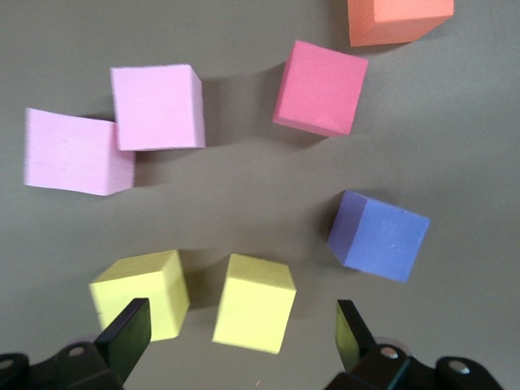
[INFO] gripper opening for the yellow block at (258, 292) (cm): 6.2
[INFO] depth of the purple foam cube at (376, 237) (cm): 26.9
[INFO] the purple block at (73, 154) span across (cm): 5.8
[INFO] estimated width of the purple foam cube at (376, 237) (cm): 7.8
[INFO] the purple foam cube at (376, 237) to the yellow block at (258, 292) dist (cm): 11.2
